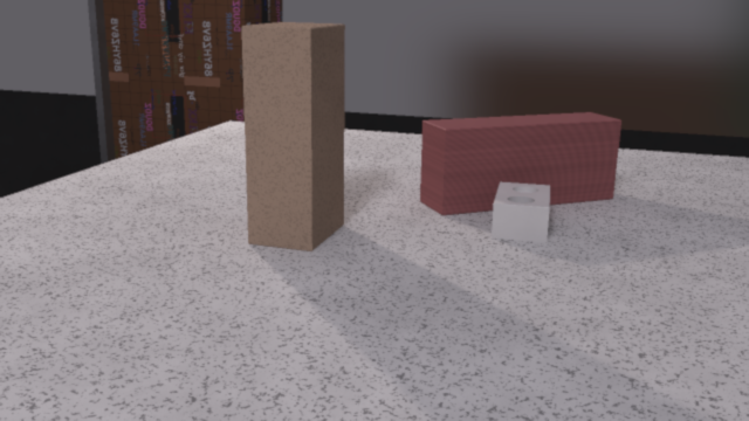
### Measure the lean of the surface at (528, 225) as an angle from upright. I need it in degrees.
0°

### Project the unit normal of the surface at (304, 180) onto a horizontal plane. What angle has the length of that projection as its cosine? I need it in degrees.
0°

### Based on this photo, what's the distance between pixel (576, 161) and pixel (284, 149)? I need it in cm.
27.1 cm

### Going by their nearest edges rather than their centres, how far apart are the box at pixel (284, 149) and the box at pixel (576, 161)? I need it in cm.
8.4 cm

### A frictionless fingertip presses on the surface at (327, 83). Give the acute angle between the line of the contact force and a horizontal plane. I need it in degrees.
0°

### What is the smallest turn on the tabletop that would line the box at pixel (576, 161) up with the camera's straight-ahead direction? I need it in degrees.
69°

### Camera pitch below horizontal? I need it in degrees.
16°

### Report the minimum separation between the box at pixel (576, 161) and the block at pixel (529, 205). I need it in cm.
0.7 cm

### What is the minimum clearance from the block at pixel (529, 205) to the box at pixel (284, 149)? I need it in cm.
11.4 cm

